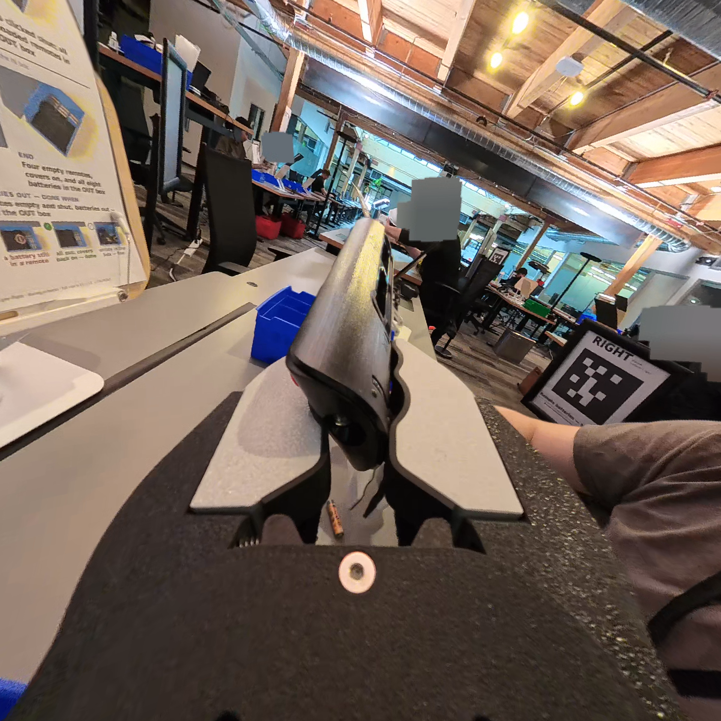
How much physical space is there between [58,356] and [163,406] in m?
0.154

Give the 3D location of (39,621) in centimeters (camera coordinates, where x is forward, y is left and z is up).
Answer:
(21.0, 22.3, -18.1)

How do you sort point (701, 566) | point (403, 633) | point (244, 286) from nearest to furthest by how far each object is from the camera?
1. point (403, 633)
2. point (701, 566)
3. point (244, 286)

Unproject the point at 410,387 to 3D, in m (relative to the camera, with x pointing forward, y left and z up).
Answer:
(0.097, -0.016, -0.009)

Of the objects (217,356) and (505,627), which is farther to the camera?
(217,356)

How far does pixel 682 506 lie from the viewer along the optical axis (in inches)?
13.41

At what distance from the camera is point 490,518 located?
0.204 ft

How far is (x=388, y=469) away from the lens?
0.076m

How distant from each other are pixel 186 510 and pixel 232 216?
1.597 metres

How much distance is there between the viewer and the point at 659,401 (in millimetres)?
699

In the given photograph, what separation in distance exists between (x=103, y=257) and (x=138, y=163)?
3.116 m

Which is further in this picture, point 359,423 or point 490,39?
point 490,39

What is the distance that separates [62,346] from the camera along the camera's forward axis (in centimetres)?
42.0

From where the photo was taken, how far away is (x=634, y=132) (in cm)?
369.7

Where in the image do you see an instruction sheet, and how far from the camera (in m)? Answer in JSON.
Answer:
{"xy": [50, 156], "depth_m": 0.266}

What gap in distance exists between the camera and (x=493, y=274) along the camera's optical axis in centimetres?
232.5

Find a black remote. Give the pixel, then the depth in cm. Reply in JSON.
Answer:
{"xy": [347, 343], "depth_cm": 8.5}

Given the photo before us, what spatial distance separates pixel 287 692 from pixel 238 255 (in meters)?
1.693

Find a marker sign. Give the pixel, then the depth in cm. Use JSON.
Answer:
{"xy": [593, 382], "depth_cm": 81.2}

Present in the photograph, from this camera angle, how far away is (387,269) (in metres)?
0.161

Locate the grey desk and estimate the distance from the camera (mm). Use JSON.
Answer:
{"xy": [117, 409], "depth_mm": 371}
